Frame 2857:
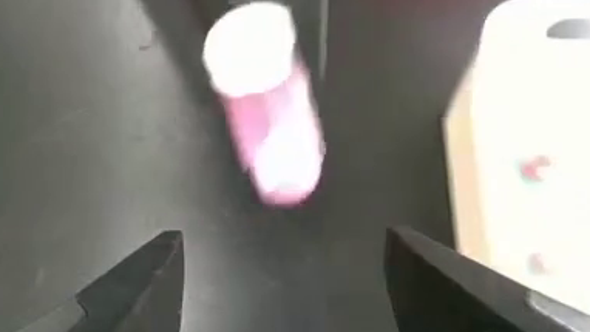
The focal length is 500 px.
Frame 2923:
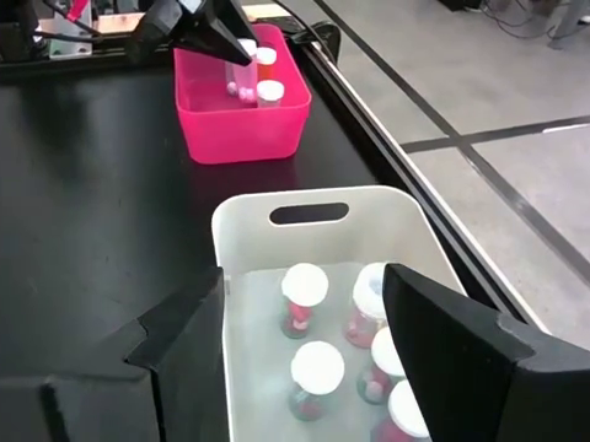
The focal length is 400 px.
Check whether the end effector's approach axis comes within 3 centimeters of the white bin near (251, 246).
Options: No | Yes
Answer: No
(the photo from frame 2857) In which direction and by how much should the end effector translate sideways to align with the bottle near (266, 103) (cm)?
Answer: left by 0.6 centimeters
